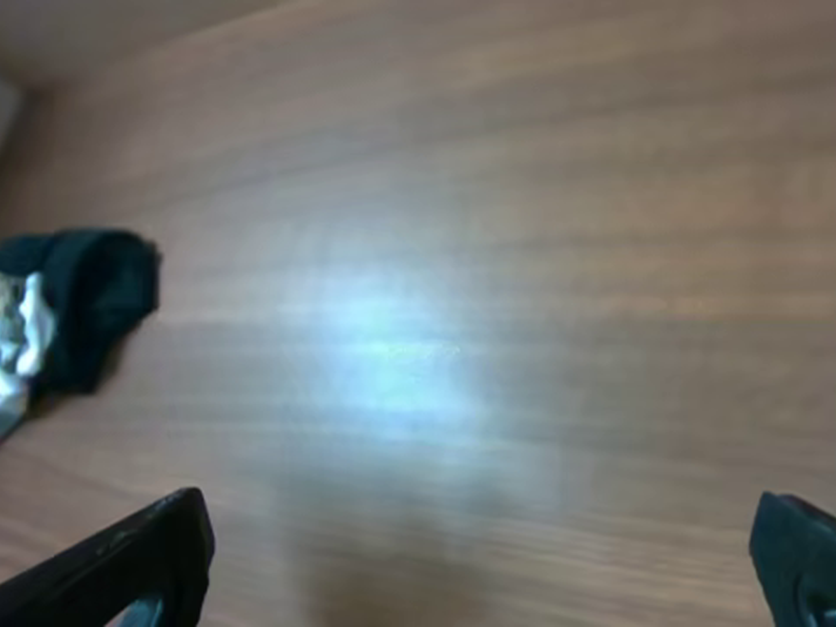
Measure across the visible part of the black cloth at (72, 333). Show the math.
Real span ≈ 15.6 cm
Opposite edges: (69, 230), (75, 390)
Span in pixels = √((75 - 69)² + (390 - 230)²) = 160 px
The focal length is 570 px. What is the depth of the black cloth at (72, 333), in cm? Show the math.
Depth = focal length × real span / span in pixels = 570 × 15.6 / 160 = 55.6 cm
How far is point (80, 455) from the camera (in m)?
0.509
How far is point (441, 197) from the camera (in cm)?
44.2
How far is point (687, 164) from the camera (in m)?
0.368
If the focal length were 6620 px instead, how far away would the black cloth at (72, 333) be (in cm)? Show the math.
Depth = focal length × real span / span in pixels = 6620 × 15.6 / 160 = 645.5 cm
